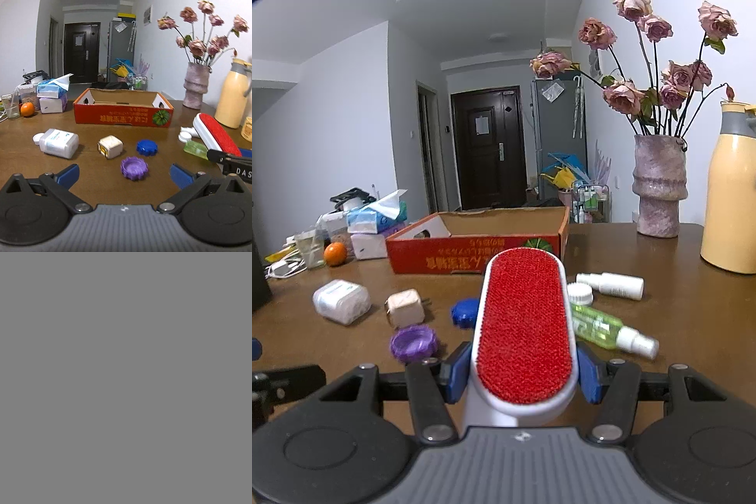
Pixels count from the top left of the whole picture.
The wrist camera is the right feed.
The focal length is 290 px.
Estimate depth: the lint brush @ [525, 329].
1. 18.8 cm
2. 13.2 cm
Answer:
2.
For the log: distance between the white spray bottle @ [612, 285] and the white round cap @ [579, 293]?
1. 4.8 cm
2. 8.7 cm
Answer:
1.
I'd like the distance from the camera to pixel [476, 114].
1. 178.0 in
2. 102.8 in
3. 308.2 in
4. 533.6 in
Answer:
1.
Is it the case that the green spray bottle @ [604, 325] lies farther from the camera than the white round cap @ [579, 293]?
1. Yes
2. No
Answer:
2.
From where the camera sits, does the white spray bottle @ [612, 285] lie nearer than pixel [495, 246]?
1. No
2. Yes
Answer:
2.
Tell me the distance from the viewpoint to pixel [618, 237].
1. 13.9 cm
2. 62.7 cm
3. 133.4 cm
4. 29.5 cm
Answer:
2.
